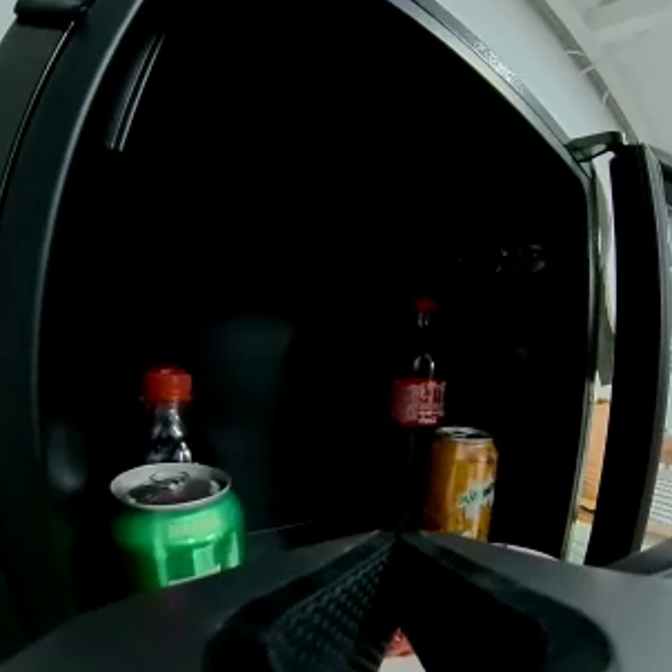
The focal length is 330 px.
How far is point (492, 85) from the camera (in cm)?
15.8
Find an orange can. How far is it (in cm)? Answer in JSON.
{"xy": [461, 481], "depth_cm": 26.1}
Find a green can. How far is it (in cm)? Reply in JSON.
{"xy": [176, 519], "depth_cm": 10.9}
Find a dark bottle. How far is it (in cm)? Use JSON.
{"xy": [423, 377], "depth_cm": 32.2}
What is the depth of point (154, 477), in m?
0.132
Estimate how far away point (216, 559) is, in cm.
11.7
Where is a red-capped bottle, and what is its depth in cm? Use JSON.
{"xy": [165, 419], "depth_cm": 17.2}
